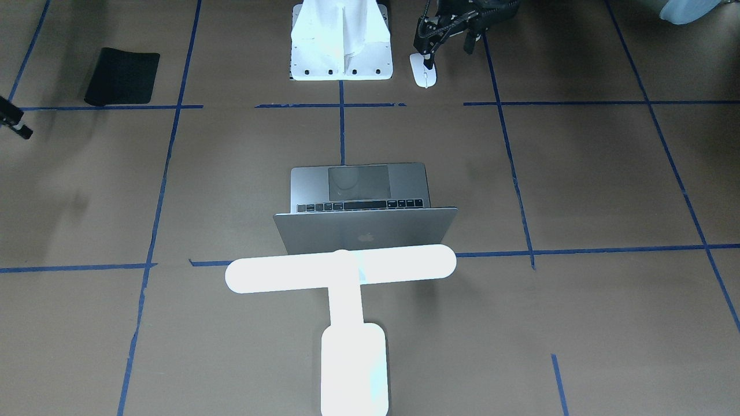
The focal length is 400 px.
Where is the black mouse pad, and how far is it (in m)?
(119, 77), 1.002 m
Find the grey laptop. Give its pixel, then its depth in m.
(350, 207), 0.877 m
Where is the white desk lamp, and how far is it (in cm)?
(354, 371), 42.7 cm
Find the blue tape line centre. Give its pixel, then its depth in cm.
(342, 130), 96.5 cm
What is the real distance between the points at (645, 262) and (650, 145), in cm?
31.3
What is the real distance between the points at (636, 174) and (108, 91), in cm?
129.3
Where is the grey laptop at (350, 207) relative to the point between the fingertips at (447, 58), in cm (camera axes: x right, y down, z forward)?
-19.2, 28.5, 11.0
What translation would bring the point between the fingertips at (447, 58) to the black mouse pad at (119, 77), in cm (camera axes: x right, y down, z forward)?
-77.8, -4.3, 23.6
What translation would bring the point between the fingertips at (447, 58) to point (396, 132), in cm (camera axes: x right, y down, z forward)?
-8.3, 10.1, 20.6
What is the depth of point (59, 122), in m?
0.940
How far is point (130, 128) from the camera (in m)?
0.945
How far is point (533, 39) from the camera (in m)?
1.123
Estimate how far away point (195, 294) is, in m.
0.791
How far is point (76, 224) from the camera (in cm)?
84.3
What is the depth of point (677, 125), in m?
1.021
